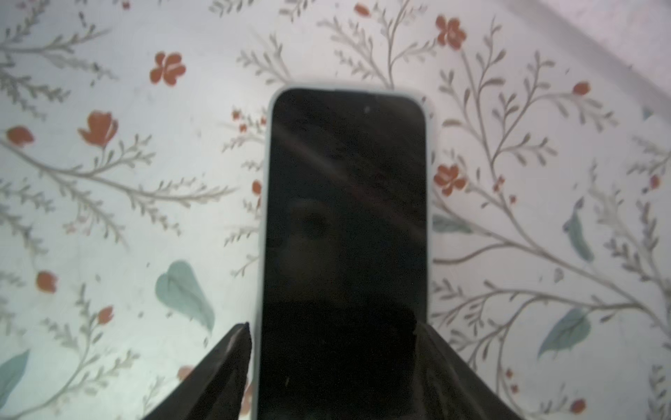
(1) Robot, is the pale blue phone case at <264, 218> under 5 in from your finger tips? Yes or no?
Solution: yes
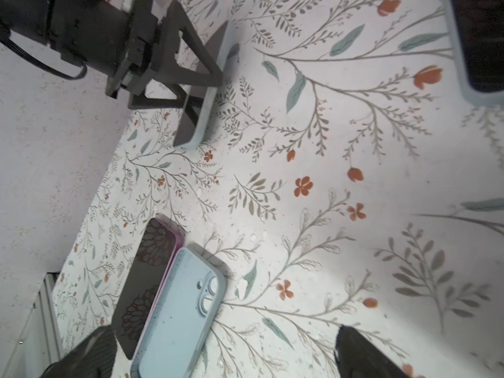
(2) Robot, is the pink-rimmed handset at <147, 278> under 10 in from your finger tips? Yes or no?
Solution: yes
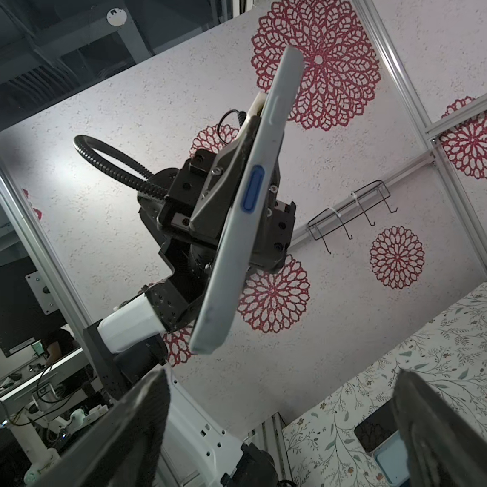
(3) Robot, is the light blue phone case at <253, 207> under 4 in from your finger tips? Yes or no?
Solution: yes
